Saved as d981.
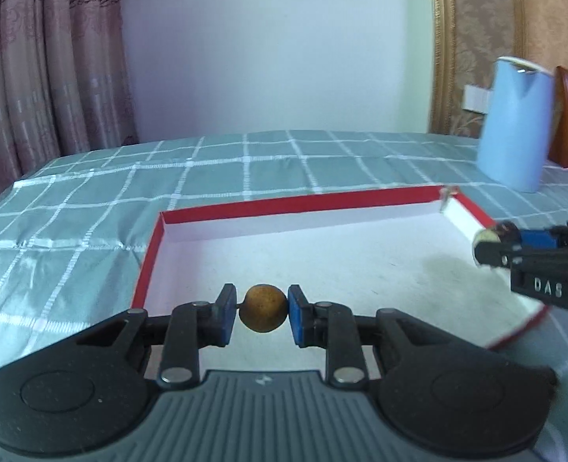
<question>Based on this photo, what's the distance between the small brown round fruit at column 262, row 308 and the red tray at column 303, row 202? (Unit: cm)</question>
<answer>16.3 cm.</answer>
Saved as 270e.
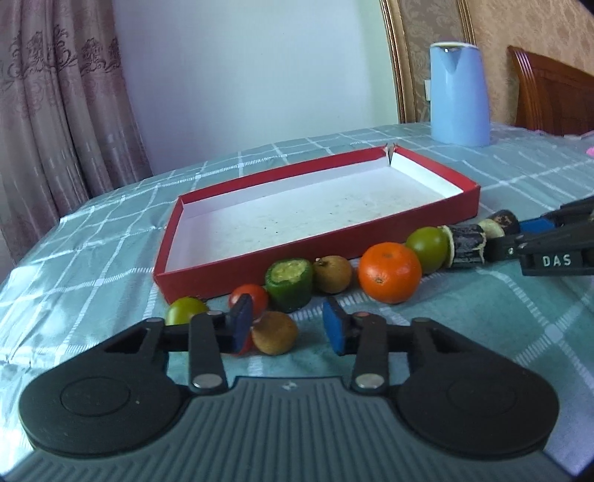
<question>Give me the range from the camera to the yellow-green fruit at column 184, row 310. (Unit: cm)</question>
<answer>16.4 cm.</answer>
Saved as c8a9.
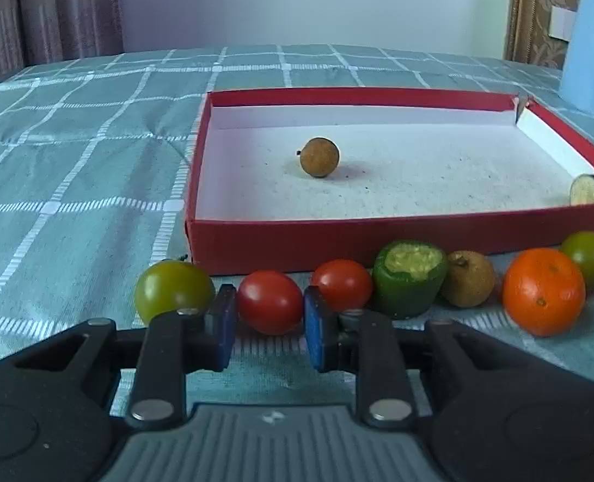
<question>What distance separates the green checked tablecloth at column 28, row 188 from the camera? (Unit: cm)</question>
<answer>25.3 cm.</answer>
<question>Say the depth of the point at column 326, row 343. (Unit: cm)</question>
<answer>10.2 cm.</answer>
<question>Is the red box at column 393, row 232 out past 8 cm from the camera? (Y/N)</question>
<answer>Y.</answer>
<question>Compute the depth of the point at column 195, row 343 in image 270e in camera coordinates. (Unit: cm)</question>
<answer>7.8 cm.</answer>
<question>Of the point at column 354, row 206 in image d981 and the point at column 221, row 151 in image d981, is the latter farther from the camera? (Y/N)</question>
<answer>Y.</answer>
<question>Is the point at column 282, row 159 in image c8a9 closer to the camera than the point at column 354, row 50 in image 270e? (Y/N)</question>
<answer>Y.</answer>
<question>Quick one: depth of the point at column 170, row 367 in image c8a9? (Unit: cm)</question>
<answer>7.7 cm.</answer>
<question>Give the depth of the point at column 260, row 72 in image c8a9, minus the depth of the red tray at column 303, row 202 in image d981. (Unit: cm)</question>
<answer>20.3 cm.</answer>
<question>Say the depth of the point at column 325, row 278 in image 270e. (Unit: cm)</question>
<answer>18.9 cm.</answer>
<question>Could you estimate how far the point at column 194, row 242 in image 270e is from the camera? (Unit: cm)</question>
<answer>29.9 cm.</answer>
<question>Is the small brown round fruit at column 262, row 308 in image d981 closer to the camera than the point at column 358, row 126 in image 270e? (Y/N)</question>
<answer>Y.</answer>
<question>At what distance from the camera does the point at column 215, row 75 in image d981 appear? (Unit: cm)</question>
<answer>101.2 cm.</answer>
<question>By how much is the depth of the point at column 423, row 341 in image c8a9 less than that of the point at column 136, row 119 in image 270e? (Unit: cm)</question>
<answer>106.7 cm.</answer>
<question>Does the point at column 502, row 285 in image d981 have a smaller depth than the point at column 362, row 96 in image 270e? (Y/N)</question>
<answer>Y.</answer>
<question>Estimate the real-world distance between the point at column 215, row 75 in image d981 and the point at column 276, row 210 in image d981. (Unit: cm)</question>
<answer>96.9 cm.</answer>
